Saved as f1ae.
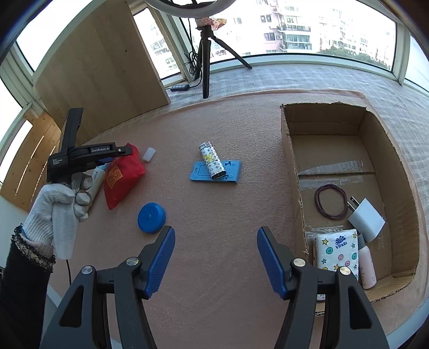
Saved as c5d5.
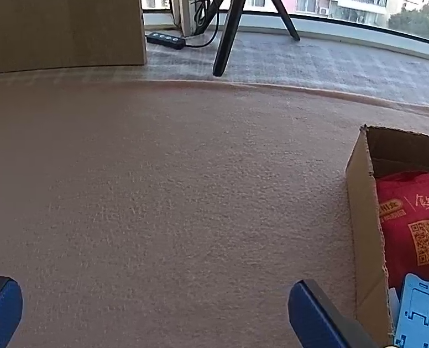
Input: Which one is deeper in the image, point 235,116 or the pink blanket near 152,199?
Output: Point 235,116.
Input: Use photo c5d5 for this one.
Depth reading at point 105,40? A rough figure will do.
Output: 47 centimeters.
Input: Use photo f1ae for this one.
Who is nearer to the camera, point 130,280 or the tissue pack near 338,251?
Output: Point 130,280.
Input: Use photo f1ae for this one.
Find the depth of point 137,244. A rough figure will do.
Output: 24 centimeters.
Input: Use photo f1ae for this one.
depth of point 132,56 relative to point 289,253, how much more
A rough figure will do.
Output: 21 centimeters.
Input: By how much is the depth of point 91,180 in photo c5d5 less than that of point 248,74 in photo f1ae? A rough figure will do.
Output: 6 centimeters.
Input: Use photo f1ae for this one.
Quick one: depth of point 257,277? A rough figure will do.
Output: 17 centimeters.
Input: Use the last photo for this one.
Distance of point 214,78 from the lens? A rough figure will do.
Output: 47 centimeters.
